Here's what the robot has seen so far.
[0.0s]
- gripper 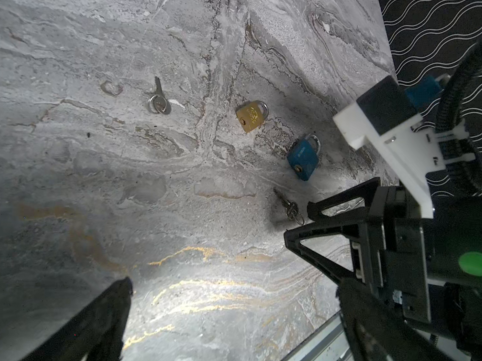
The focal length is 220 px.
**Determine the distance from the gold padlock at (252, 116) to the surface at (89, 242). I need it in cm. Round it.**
17 cm

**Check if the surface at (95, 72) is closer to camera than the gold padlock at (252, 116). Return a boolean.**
True

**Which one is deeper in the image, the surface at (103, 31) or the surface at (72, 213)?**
The surface at (103, 31)

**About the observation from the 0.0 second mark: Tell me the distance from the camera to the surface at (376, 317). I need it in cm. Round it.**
7 cm

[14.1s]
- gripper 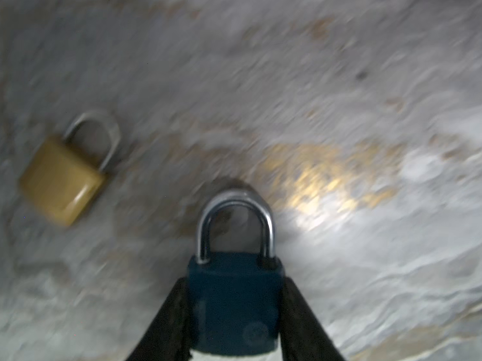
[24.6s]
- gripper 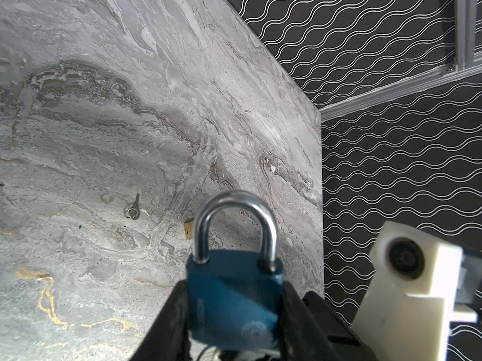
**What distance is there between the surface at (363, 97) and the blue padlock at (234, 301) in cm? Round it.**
87 cm

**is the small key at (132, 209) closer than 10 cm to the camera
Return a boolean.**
False

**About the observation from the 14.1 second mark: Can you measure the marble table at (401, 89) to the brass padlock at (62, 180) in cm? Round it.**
13 cm

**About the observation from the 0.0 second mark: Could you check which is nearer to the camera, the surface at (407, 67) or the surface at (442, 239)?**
The surface at (442, 239)

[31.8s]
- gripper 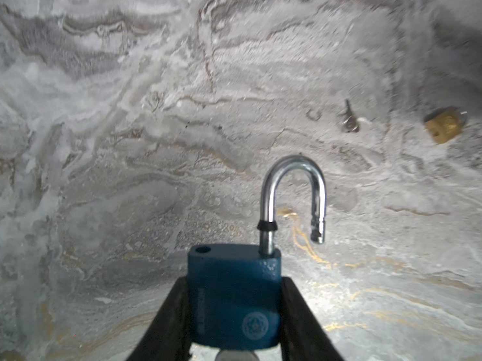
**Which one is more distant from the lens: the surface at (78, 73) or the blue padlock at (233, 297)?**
The surface at (78, 73)

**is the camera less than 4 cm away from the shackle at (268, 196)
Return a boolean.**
False

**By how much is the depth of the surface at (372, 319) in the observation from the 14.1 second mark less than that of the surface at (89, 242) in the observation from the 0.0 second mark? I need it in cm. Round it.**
4 cm

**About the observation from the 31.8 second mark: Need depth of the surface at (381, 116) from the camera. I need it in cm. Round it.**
21 cm

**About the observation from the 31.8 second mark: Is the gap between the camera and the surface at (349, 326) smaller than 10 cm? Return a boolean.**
False

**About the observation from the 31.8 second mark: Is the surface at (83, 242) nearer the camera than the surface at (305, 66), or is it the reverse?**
The surface at (83, 242)

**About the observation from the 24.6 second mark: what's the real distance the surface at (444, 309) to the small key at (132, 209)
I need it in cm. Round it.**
29 cm

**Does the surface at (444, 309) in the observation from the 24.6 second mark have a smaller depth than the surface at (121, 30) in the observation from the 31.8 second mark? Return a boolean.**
True

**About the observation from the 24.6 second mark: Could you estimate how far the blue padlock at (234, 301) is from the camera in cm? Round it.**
8 cm

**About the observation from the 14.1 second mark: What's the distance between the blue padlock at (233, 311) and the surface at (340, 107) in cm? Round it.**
8 cm

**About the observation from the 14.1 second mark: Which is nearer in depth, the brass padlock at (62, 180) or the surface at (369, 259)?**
The brass padlock at (62, 180)

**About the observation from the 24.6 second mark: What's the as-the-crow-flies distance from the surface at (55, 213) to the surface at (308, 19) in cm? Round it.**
64 cm

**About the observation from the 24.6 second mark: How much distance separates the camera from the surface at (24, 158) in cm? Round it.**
21 cm

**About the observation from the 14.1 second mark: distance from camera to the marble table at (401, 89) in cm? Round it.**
8 cm

